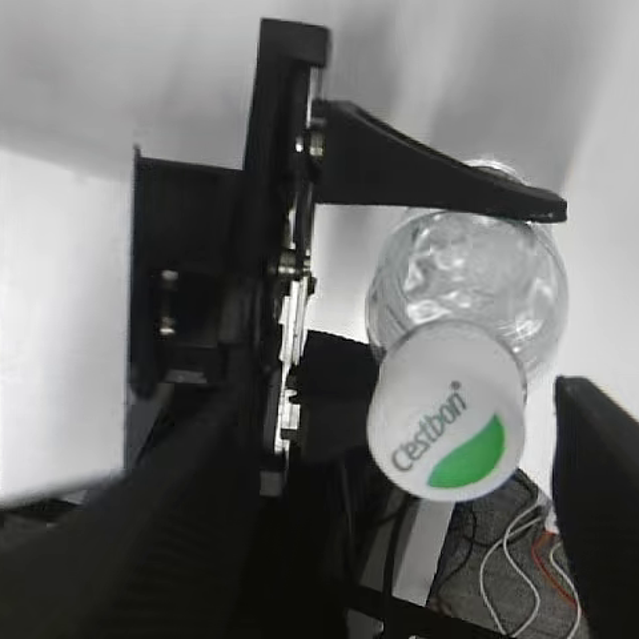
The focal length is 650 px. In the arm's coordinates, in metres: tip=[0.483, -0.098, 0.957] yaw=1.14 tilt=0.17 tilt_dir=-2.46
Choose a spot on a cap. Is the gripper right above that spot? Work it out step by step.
Cap: at (449, 417)
Going straight down, the gripper lands at: (407, 424)
Gap right in the image ≈ 0.008 m
Gap up in the image ≈ 0.002 m
Image right, in the arm's axes = (cos(yaw), sin(yaw)) = (cos(1.14), sin(1.14)) = (0.418, 0.909)
Image up, in the arm's axes = (-sin(yaw), cos(yaw)) = (-0.909, 0.418)
Move = gap right * image right + gap up * image up = 0.008 * (0.418, 0.909) + 0.002 * (-0.909, 0.418) = (0.002, 0.008) m
New position = tip + move = (0.483, -0.098) + (0.002, 0.008) = (0.485, -0.090) m
Distance to move = sqrt(0.002^2 + 0.008^2) = 0.008 m
Lined up (within 0.02 m)? 0.008 < 0.02, so yes
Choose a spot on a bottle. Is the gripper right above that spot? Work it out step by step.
Bottle: at (469, 285)
Going straight down, the gripper lands at: (407, 424)
Gap right in the image ≈ 0.009 m
Gap up in the image ≈ 0.006 m
Image right, in the arm's axes = (cos(yaw), sin(yaw)) = (cos(1.14), sin(1.14)) = (0.418, 0.909)
Image up, in the arm's axes = (-sin(yaw), cos(yaw)) = (-0.909, 0.418)
Move = gap right * image right + gap up * image up = 0.009 * (0.418, 0.909) + 0.006 * (-0.909, 0.418) = (-0.002, 0.011) m
New position = tip + move = (0.483, -0.098) + (-0.002, 0.011) = (0.481, -0.087) m
Distance to move = sqrt((-0.002)^2 + 0.011^2) = 0.011 m
Lined up (within 0.02 m)? 0.011 < 0.02, so yes
